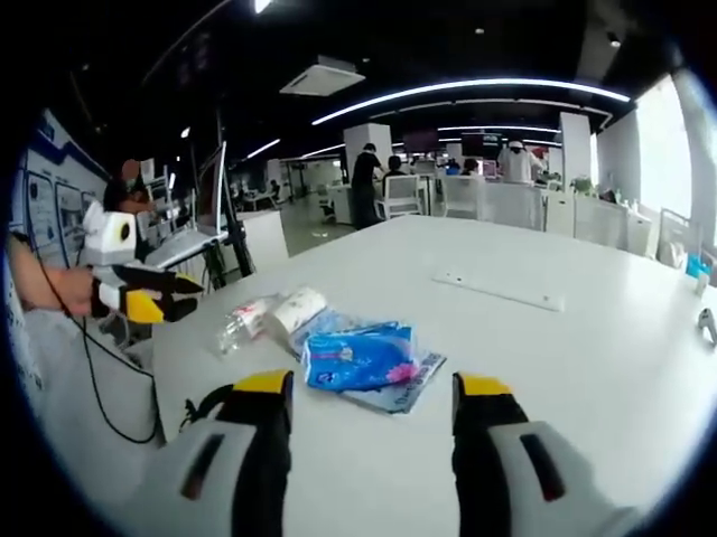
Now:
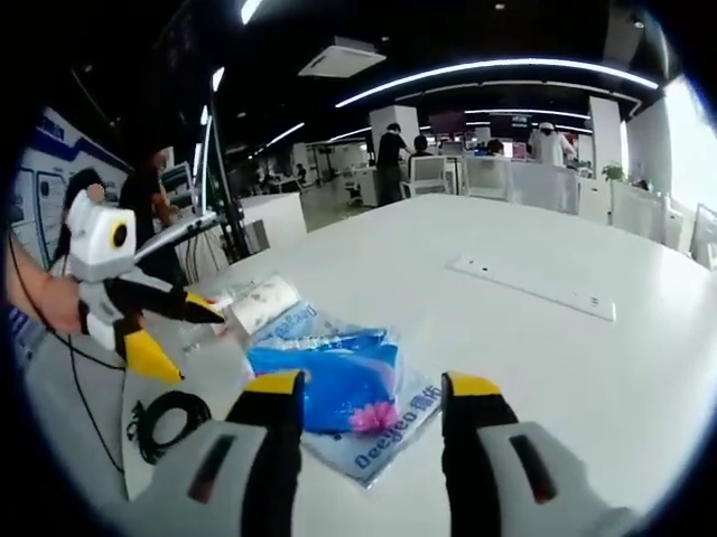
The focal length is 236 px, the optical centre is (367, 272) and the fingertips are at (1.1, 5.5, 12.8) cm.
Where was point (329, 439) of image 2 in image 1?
[374, 392]
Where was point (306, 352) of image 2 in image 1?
[347, 337]
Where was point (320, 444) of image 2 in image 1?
[367, 397]
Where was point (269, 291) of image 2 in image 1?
[303, 299]
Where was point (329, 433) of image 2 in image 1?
[373, 389]
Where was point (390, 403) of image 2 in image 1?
[410, 363]
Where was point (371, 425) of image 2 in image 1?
[400, 378]
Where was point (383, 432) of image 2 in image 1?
[409, 381]
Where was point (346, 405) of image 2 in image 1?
[381, 368]
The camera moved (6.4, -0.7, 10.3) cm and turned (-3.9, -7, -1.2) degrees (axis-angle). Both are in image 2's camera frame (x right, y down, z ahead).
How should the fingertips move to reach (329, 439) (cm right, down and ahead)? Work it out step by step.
Same point in image 1: (374, 392)
Lens distortion: too large to triangulate
Depth by eye ≈ 14.7 cm
Right of the camera ≈ -2.9 cm
Down from the camera ≈ 13.0 cm
From the fingertips = (right, down, depth) - fingertips = (-2.9, 13.0, 14.7) - (1.1, 5.5, 12.8) = (-4.0, 7.5, 1.9) cm
Would the fingertips close on that exact spot? no
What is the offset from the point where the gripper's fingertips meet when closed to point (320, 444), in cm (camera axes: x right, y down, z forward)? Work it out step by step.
Same point in image 1: (367, 397)
Lens distortion: too large to triangulate
Depth by eye ≈ 14.2 cm
Right of the camera ≈ -3.6 cm
Down from the camera ≈ 13.3 cm
From the fingertips = (right, down, depth) - fingertips = (-3.6, 13.3, 14.2) - (1.1, 5.5, 12.8) = (-4.7, 7.8, 1.4) cm
Would the fingertips close on that exact spot? no
